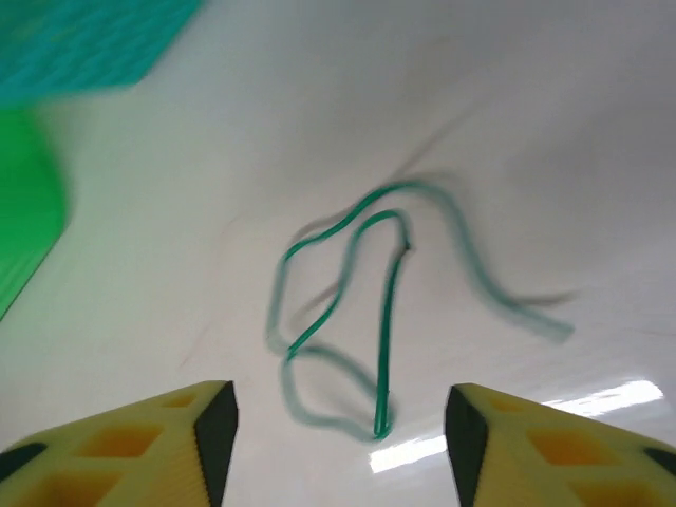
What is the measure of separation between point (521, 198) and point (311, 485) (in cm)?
17.1

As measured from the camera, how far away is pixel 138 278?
0.791ft

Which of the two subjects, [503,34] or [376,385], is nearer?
[503,34]

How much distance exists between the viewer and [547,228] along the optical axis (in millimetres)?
145

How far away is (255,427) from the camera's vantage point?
0.22 m

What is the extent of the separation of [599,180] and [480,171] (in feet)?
0.12

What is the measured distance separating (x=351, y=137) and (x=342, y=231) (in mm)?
39

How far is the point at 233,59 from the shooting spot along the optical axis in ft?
0.62

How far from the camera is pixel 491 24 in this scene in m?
0.14

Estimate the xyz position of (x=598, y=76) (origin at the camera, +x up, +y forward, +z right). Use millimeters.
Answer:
(57, 132, 84)

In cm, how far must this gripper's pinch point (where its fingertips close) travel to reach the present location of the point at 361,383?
9.8

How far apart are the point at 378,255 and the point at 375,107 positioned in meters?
0.06

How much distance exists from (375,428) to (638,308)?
115mm

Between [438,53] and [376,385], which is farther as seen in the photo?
[376,385]

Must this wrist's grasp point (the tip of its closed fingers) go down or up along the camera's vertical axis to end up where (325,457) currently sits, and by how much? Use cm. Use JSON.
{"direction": "down", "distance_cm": 6.7}

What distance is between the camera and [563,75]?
0.14 m

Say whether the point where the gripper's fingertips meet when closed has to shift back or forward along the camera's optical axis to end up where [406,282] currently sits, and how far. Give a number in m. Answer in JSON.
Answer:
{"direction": "forward", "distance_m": 0.077}

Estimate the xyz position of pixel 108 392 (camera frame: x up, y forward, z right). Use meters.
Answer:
(-0.092, 0.273, -0.151)

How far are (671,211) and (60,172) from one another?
1.007 ft

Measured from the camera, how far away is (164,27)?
0.18m

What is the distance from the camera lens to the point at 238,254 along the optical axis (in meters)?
0.21

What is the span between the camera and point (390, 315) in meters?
0.18

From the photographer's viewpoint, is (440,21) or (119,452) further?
(440,21)

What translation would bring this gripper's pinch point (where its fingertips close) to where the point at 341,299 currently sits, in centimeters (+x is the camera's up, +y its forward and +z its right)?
(1.3, 9.1, 0.1)

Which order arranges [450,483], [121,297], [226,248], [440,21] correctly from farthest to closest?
[121,297] > [226,248] > [450,483] > [440,21]

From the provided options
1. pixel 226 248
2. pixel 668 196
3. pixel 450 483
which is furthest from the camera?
pixel 226 248

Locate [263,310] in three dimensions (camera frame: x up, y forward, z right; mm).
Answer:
(-28, 206, -36)
